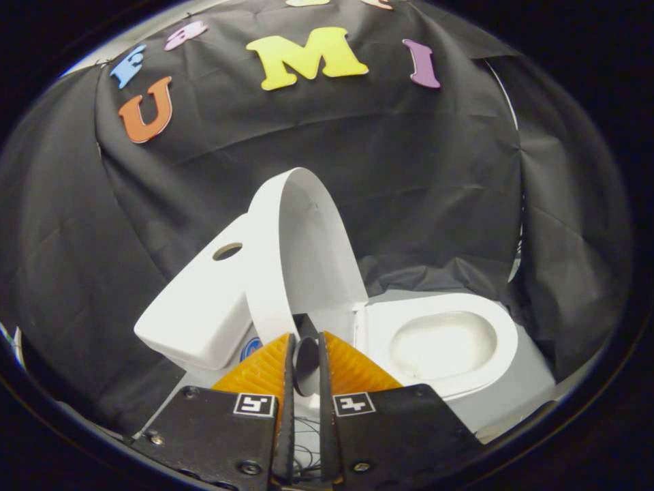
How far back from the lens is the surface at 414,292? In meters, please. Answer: roughly 1.086 m
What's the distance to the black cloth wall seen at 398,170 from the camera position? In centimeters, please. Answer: roughly 84.3 cm
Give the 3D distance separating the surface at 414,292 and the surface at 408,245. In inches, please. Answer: roughly 11.7 in
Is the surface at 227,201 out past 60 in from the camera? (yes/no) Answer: no
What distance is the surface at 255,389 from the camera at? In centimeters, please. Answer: roughly 7.6 cm
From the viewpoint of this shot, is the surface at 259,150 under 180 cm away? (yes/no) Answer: yes
